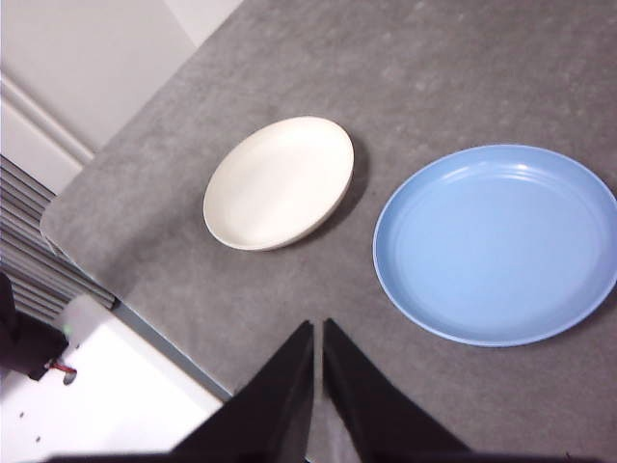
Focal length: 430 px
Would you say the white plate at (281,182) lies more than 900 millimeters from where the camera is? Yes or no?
no

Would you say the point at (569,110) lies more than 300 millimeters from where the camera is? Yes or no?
yes

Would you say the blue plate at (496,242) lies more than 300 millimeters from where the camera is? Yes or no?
yes

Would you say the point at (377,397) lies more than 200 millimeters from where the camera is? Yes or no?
no

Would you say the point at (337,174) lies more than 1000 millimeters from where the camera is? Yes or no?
no

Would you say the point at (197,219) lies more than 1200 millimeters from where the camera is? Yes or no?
no

